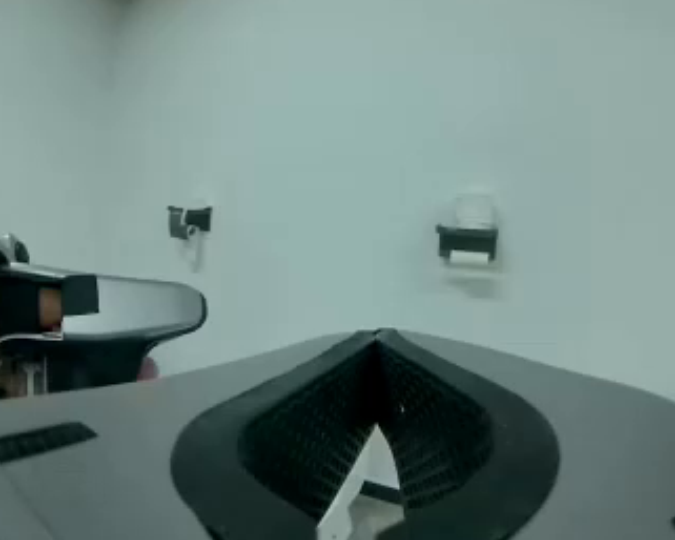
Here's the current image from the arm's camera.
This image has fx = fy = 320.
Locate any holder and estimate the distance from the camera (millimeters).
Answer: column 467, row 242, 877 millimeters
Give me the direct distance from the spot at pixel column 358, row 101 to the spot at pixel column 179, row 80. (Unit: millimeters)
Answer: 994 millimeters
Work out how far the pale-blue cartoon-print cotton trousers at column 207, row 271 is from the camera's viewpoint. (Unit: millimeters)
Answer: No pale-blue cartoon-print cotton trousers in view, so I can't say.
